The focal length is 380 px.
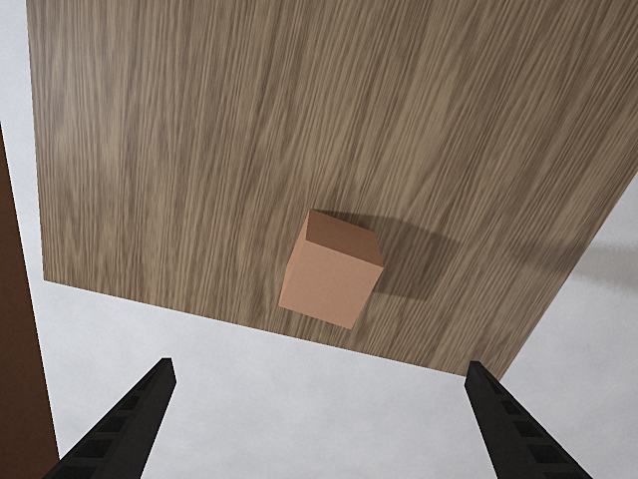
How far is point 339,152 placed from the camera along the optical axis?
221 mm

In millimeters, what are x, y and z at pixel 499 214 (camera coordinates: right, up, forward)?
(112, 16, 234)

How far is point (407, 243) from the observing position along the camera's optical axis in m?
0.245

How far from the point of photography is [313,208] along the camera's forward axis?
0.775ft

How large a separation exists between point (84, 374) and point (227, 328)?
0.131m

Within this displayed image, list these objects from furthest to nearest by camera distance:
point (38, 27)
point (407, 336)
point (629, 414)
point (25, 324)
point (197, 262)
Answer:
point (25, 324) > point (629, 414) > point (407, 336) > point (197, 262) > point (38, 27)

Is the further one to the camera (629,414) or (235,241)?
(629,414)

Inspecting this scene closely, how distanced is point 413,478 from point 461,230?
25.4 cm

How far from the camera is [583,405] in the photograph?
1.000 feet

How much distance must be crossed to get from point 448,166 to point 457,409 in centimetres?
20.6

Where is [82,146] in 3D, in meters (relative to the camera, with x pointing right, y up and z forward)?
(-0.140, 0.055, 0.223)

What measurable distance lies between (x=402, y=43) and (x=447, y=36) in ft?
0.075

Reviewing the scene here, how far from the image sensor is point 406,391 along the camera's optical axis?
0.996 feet

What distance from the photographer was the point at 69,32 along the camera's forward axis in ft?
0.647

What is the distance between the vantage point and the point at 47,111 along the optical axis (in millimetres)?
215

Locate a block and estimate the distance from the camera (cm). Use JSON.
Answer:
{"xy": [331, 269], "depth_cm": 20.4}

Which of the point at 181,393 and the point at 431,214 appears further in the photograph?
the point at 181,393

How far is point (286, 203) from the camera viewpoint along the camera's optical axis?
0.772 feet
